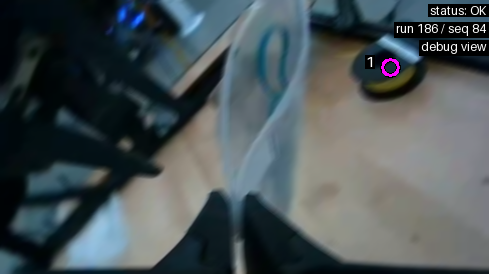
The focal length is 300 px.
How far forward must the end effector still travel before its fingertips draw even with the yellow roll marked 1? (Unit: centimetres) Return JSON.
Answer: {"result_cm": 23.9}
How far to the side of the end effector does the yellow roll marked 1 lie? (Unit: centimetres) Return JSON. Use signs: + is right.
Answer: {"right_cm": 19.1}
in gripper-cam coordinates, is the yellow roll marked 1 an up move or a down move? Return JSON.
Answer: {"result": "up"}
